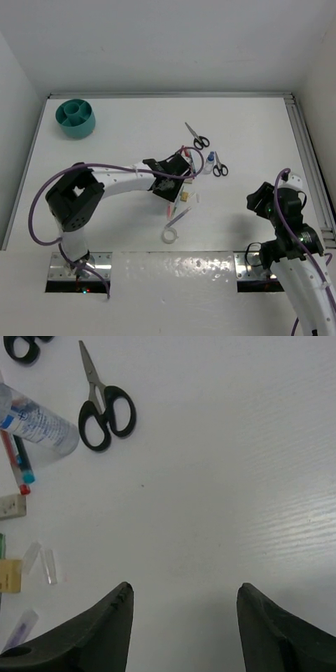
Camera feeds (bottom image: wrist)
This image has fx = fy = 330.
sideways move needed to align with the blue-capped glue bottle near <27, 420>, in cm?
12.3 cm left

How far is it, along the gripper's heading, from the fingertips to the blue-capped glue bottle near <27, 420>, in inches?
6.2 in

